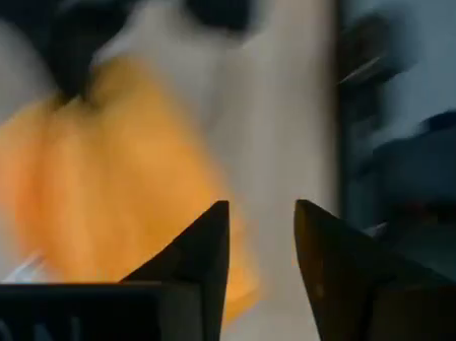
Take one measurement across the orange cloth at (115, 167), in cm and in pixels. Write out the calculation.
True size: about 12.2 cm
Endpoints: (11, 230), (190, 124)
Size in the image = sqrt((190 - 11)^2 + (230 - 124)^2) = 208 px
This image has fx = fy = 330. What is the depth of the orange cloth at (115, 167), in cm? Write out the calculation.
Depth = focal length * true size / size in the image = 330 * 12.2 / 208 = 19.4 cm
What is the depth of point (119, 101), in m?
0.215
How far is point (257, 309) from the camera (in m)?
0.202
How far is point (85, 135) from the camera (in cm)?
20.4
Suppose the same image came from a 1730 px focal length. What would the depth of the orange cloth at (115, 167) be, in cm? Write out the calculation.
Depth = focal length * true size / size in the image = 1730 * 12.2 / 208 = 101.5 cm
